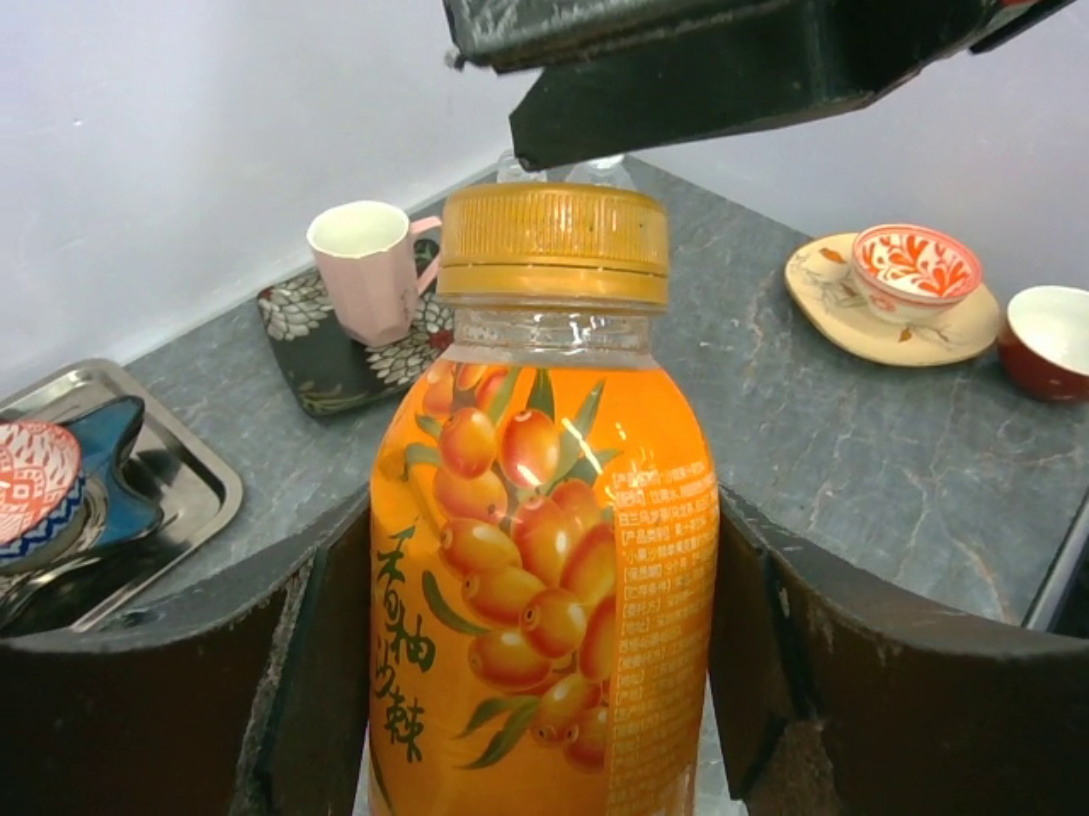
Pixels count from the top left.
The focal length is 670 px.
Q: A person stands across from the camera looking straight at it. To that person, is the pink mug on the right or left side of the orange cap at x=528, y=242?
(A) left
(B) right
A: B
Q: Suppose the image is a map with north at the top. Is the orange cap at x=528, y=242 north of the bottle at x=547, y=500?
(A) yes
(B) no
A: A
Q: In image coordinates where x increases rightward, what sign, positive or negative, does the horizontal displacement from the pink mug to the bottle at x=547, y=500 have?
(A) positive
(B) negative
A: A
Q: Which of the pink mug or the bottle at x=547, y=500 leaves more empty space between itself and the bottom of the image?
(A) the bottle
(B) the pink mug
A: B
